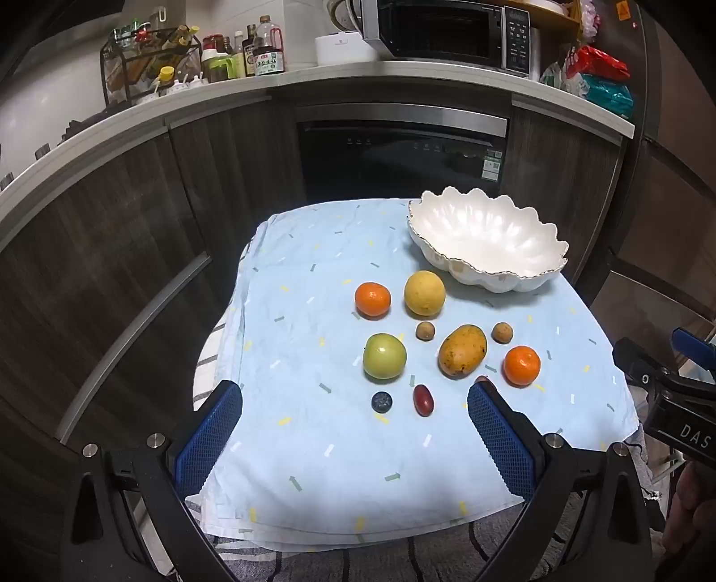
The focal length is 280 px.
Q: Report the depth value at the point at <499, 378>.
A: Approx. 27.8 centimeters
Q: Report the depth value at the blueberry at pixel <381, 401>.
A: Approx. 26.1 centimeters
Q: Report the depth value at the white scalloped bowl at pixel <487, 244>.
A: Approx. 46.1 centimeters
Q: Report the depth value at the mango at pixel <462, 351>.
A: Approx. 27.3 centimeters
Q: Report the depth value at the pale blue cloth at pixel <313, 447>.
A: Approx. 23.9 centimeters
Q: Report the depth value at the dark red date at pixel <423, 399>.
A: Approx. 25.7 centimeters
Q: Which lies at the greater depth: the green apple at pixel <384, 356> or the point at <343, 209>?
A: The point at <343, 209>
